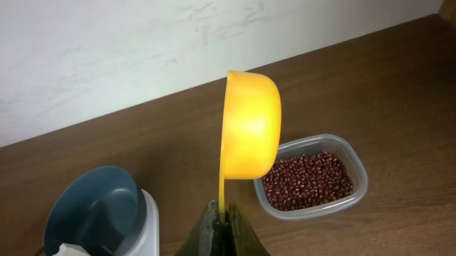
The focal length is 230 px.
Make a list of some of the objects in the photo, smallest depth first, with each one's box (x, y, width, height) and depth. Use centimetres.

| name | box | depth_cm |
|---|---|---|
| red bean | [262, 151, 91, 59] | 37.7 |
| clear plastic container | [254, 134, 114, 86] | 38.2 |
| dark teal bowl | [43, 166, 103, 89] | 44.1 |

